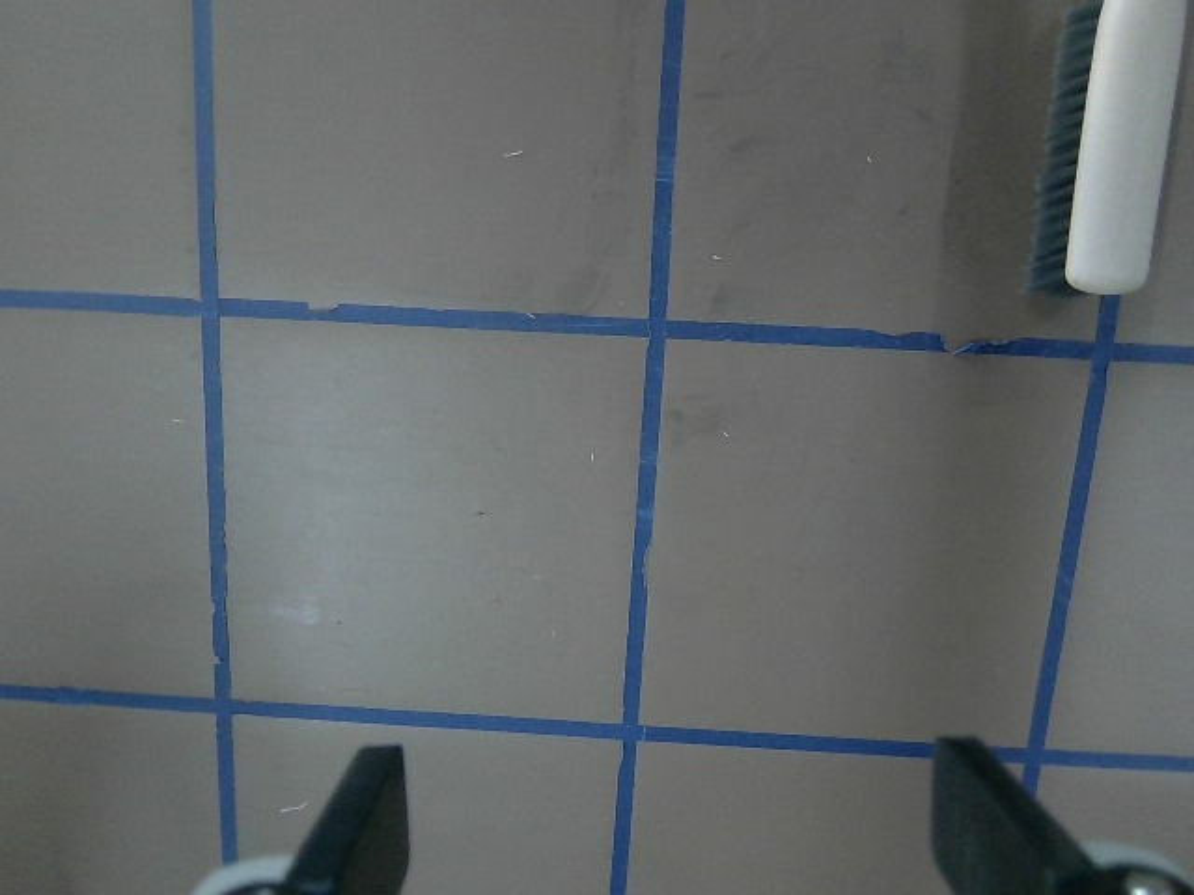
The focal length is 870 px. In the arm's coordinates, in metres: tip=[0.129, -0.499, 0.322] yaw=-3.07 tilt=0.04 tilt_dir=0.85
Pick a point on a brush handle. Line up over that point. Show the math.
Brush handle: pixel (1138, 45)
Spot straight below the gripper: (644, 476)
Error right in the picture ≈ 0.219 m
Error up in the picture ≈ 0.199 m
Picture right, in the arm's axes = (cos(yaw), sin(yaw)) = (cos(-3.07), sin(-3.07)) = (-0.997, -0.072)
Picture up, in the arm's axes = (-sin(yaw), cos(yaw)) = (0.072, -0.997)
Move = error right * picture right + error up * picture up = 0.219 * (-0.997, -0.072) + 0.199 * (0.072, -0.997) = (-0.204, -0.214) m
Goal = tip + move = (0.129, -0.499) + (-0.204, -0.214) = (-0.075, -0.713) m
Length of the move = sqrt((-0.204)^2 + (-0.214)^2) = 0.296 m
Lined up to begin with (within 0.02 m)? 0.296 >= 0.02, so no
